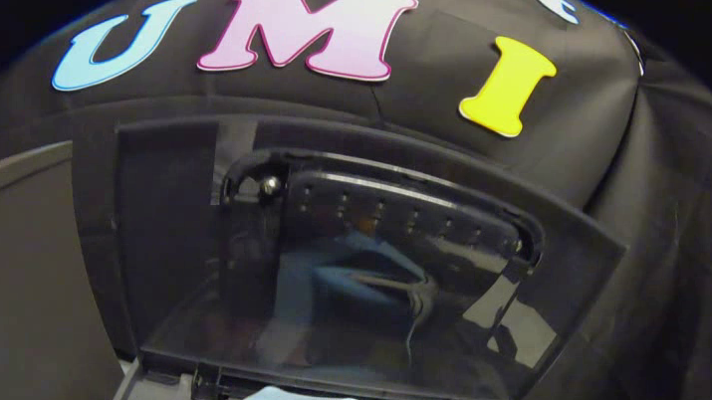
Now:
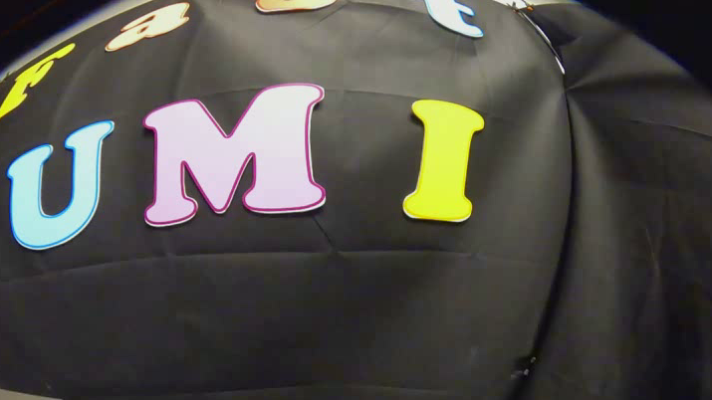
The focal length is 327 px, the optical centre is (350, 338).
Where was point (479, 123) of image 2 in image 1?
[551, 71]
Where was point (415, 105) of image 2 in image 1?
[498, 38]
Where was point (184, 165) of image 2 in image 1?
[258, 27]
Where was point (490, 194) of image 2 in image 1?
[542, 126]
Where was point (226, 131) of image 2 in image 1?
[311, 9]
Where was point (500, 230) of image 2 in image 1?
[540, 160]
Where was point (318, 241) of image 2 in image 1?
[368, 108]
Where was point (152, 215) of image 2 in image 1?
[206, 61]
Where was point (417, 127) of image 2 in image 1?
[494, 53]
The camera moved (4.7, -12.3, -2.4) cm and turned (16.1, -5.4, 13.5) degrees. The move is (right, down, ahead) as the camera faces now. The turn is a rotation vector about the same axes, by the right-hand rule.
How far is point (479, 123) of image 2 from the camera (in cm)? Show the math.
In image 1: (551, 71)
Lens distortion: too large to triangulate
Depth by eye ~ 51.8 cm
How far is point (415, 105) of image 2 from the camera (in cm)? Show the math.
In image 1: (498, 38)
Lens distortion: too large to triangulate
Depth by eye ~ 49.0 cm
